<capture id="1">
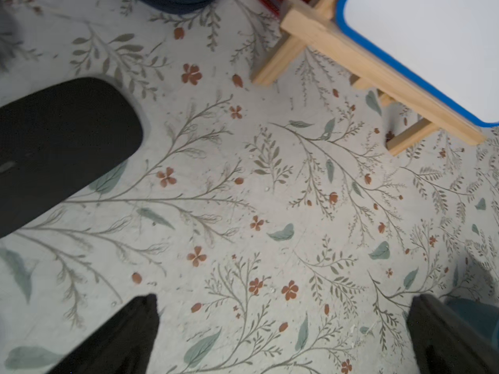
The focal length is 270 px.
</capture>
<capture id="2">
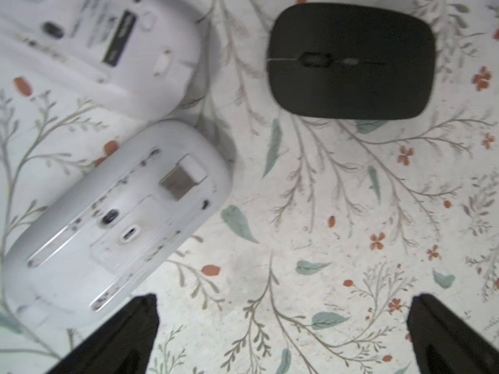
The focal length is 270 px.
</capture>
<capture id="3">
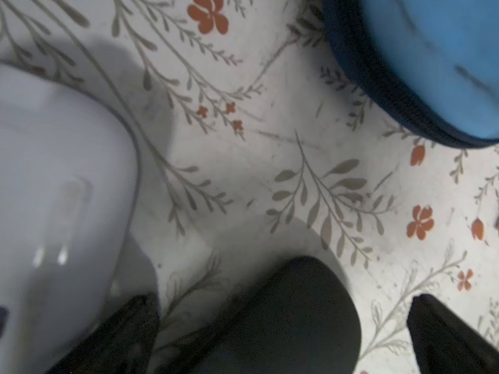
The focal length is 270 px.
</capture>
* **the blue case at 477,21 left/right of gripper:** right
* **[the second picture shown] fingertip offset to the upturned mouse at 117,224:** left by 3.0 inches, then up by 0.2 inches, then forward by 1.4 inches
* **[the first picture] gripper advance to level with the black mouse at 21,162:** 2.8 inches
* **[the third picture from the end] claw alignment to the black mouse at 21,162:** left by 5.8 inches, then up by 0.7 inches
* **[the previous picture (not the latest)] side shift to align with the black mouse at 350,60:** right by 1.5 inches
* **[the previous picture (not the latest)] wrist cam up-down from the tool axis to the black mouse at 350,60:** up by 2.6 inches
